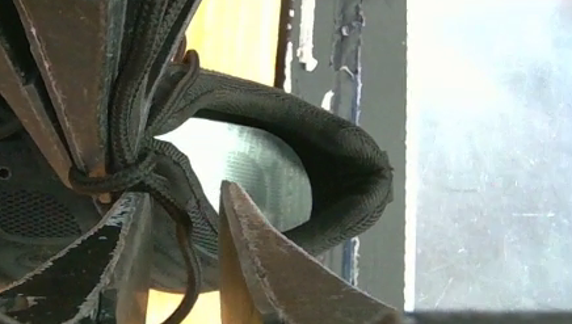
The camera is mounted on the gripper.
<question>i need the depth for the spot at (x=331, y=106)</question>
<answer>Approximately 38.1cm</answer>
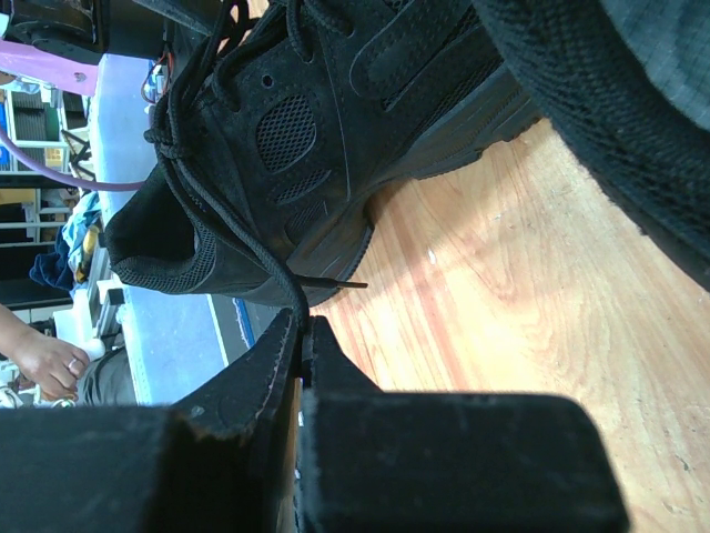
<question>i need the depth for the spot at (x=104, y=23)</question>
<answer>Approximately 41.5cm</answer>
